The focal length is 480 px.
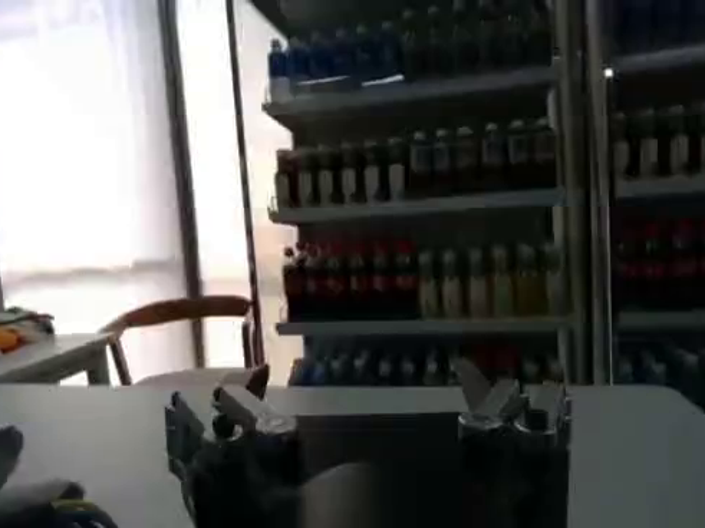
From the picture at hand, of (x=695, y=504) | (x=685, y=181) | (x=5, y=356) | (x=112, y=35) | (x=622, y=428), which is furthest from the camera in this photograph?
(x=112, y=35)

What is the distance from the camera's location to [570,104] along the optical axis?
1316 mm

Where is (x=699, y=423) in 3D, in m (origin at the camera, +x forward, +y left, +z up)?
(0.537, -0.399, -0.184)

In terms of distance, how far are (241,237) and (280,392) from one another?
1.538 meters

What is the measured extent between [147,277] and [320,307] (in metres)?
1.248

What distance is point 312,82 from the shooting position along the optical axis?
1508 millimetres

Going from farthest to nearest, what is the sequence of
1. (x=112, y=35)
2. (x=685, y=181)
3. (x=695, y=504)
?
(x=112, y=35)
(x=685, y=181)
(x=695, y=504)

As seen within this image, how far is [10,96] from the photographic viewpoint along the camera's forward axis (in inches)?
94.29

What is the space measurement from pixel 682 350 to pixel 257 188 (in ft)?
4.363

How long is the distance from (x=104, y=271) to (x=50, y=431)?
1959 millimetres

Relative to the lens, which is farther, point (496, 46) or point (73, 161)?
point (73, 161)

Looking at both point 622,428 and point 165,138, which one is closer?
point 622,428

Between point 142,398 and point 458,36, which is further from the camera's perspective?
point 458,36

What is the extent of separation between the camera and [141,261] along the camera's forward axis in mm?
2348

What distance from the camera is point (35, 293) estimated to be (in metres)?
2.517

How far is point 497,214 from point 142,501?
1.490 meters

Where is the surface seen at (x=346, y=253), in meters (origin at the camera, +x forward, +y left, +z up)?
(1.509, 0.018, 0.033)

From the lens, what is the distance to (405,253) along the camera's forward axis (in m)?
1.444

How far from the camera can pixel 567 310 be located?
134.5 centimetres

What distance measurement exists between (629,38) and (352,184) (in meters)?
0.857

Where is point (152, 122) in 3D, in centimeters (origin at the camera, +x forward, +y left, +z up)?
(224.4, 93.9, 66.4)

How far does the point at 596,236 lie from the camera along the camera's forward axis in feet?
3.972

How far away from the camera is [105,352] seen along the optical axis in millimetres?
1255
